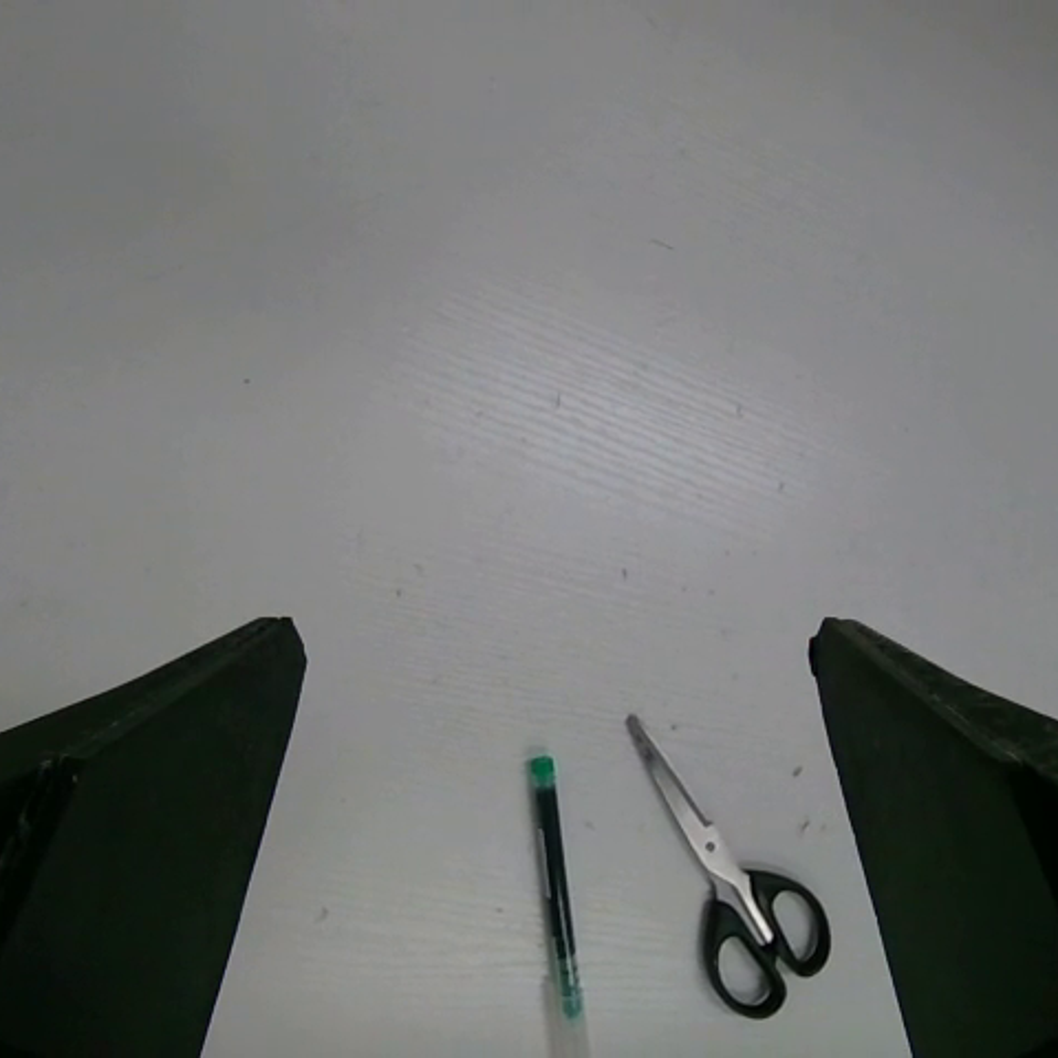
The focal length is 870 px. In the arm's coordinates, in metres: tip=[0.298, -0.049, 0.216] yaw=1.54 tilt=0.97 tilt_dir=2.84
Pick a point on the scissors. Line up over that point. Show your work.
Scissors: pixel (739, 913)
Where the gripper would land: (392, 598)
Offset right in the picture ≈ 0.157 m
Offset up in the picture ≈ -0.149 m
Picture right, in the arm's axes = (cos(yaw), sin(yaw)) = (cos(1.54), sin(1.54)) = (0.031, 1.000)
Picture up, in the arm's axes = (-sin(yaw), cos(yaw)) = (-1.000, 0.031)
Move = offset right * picture right + offset up * picture up = 0.157 * (0.031, 1.000) + (-0.149) * (-1.000, 0.031) = (0.154, 0.152) m
Target = tip + move = (0.298, -0.049) + (0.154, 0.152) = (0.452, 0.103) m
Length of the move = sqrt(0.154^2 + 0.152^2) = 0.216 m
Already lined up (within 0.02 m)? 0.216 >= 0.02, so no
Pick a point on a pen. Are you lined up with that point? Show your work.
Pen: pixel (543, 765)
Where the gripper would land: (392, 598)
Offset right in the picture ≈ 0.061 m
Offset up in the picture ≈ -0.071 m
Picture right, in the arm's axes = (cos(yaw), sin(yaw)) = (cos(1.54), sin(1.54)) = (0.031, 1.000)
Picture up, in the arm's axes = (-sin(yaw), cos(yaw)) = (-1.000, 0.031)
Move = offset right * picture right + offset up * picture up = 0.061 * (0.031, 1.000) + (-0.071) * (-1.000, 0.031) = (0.073, 0.059) m
Target = tip + move = (0.298, -0.049) + (0.073, 0.059) = (0.371, 0.010) m
Length of the move = sqrt(0.073^2 + 0.059^2) = 0.094 m
Lined up (within 0.02 m)? 0.094 >= 0.02, so no
